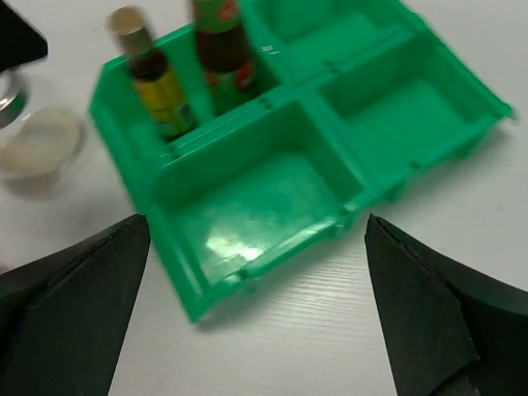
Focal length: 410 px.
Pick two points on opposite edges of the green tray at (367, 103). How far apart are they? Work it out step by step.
Real span ≈ 31.8 cm
Edge pixels: (133, 203), (427, 27)
Apparent span = √((427 − 133)² + (203 − 27)²) = 343 px
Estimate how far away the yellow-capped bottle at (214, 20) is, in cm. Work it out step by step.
Real span ≈ 3.7 cm
Edge pixels: (195, 25), (240, 14)
Apparent span = √((240 − 195)² + (25 − 14)²) = 46 px
Depth = focal length × real span / apparent span = 410 × 3.7 / 46 = 33.0 cm
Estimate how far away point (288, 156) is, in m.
0.41
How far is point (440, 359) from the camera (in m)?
0.08
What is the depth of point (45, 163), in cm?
40.6
